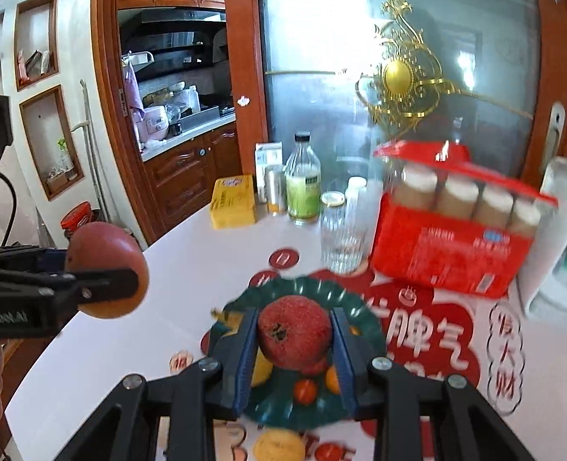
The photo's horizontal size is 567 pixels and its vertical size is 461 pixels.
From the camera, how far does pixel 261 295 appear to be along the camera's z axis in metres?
0.391

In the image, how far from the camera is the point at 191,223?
610mm

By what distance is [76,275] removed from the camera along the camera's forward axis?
0.326ft

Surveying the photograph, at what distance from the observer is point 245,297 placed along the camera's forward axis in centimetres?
38.5

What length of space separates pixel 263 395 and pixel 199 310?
0.604ft

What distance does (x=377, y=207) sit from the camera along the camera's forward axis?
453 mm

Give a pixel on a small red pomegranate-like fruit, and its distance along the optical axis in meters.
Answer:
(295, 330), 0.099 meters

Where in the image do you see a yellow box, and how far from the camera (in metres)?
(234,202), 0.580 metres

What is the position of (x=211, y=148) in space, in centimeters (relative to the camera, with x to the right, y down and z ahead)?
(-46.9, -53.6, 156.9)

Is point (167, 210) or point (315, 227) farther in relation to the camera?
point (167, 210)

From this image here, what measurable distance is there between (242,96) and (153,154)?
32.91 inches

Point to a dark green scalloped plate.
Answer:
(292, 289)

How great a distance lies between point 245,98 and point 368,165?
33.8 centimetres

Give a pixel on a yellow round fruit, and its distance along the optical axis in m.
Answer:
(278, 448), 0.186 m

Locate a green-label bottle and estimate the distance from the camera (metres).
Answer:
(303,180), 0.506 metres

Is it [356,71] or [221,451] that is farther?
[356,71]

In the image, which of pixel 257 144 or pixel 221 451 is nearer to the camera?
pixel 221 451

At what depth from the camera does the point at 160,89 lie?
152.1 centimetres

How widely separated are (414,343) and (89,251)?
39.5 centimetres

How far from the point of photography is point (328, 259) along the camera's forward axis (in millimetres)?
452

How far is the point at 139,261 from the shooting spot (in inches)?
5.82

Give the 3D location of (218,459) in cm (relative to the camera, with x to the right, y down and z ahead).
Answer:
(-8.1, 26.6, 20.6)

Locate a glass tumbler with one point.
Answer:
(341,231)
